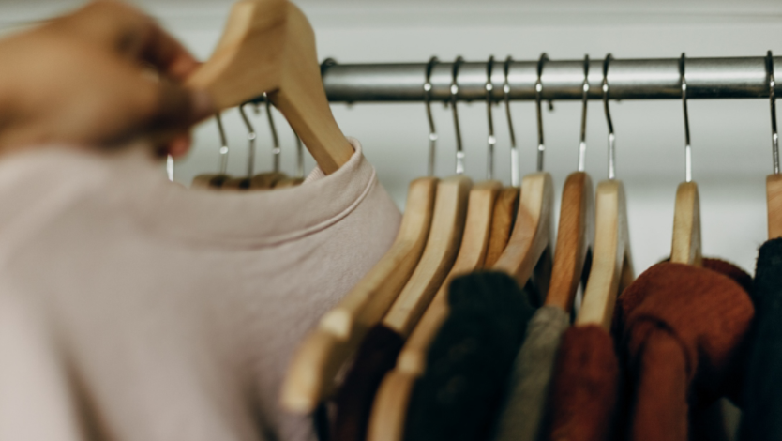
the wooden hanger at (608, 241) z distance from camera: 439 mm
